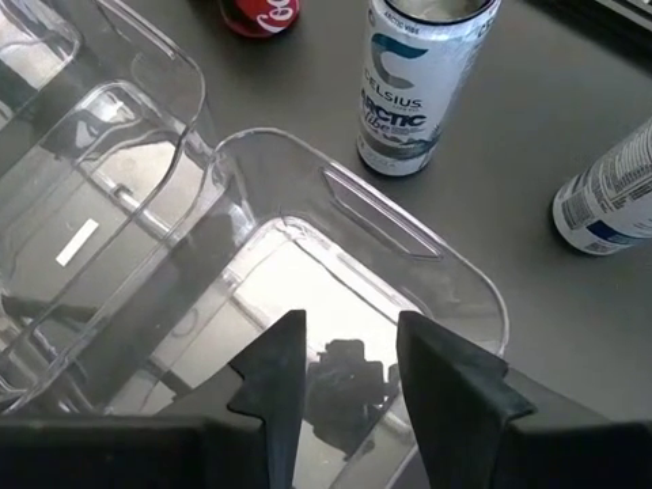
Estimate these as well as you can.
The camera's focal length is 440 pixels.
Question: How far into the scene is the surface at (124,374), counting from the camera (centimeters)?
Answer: 28.9 cm or so.

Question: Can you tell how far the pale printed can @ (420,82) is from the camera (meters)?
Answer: It's 0.211 m away.

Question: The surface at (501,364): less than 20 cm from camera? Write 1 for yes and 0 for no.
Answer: 1

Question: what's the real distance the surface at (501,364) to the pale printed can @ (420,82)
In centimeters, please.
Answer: Around 17.1 cm, point to point.

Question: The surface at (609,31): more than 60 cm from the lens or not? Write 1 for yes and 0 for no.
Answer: 0

